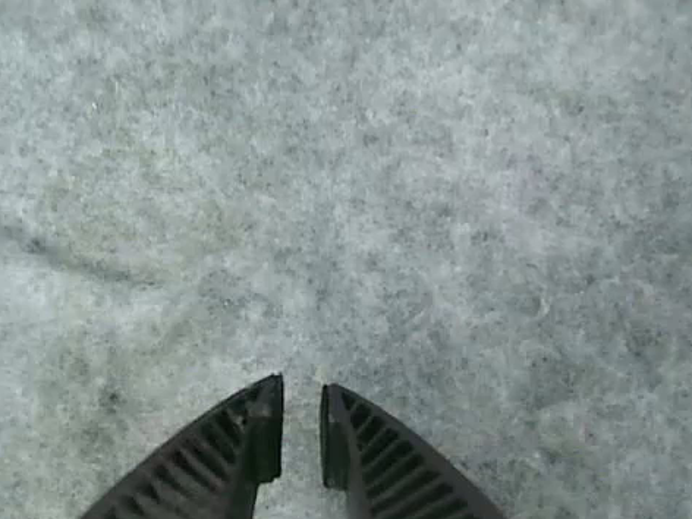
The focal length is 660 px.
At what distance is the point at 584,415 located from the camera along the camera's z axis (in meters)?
0.146

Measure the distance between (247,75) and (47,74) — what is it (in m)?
0.048

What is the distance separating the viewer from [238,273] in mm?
155

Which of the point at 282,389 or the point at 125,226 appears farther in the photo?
the point at 125,226

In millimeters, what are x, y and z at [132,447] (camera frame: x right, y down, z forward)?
(-48, 43, 148)

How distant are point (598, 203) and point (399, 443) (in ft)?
0.260

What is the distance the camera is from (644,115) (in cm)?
15.6

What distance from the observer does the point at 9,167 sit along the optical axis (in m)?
0.158

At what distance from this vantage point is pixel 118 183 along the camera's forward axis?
0.515ft

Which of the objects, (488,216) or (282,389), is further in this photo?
(488,216)

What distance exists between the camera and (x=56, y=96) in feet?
0.530

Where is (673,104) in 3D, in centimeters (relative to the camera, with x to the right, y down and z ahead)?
(7.6, -3.6, 15.6)

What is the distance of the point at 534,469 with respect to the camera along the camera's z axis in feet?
0.475

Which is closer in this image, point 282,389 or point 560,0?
point 282,389

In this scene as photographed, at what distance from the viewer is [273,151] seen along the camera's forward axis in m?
0.159

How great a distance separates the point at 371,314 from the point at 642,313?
0.061 m

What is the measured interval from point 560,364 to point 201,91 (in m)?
0.105

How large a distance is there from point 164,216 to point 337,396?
0.204 feet

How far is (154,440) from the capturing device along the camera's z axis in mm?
148

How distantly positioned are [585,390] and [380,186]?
0.066 meters

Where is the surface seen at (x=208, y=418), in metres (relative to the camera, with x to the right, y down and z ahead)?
(-0.024, 0.028, 0.115)
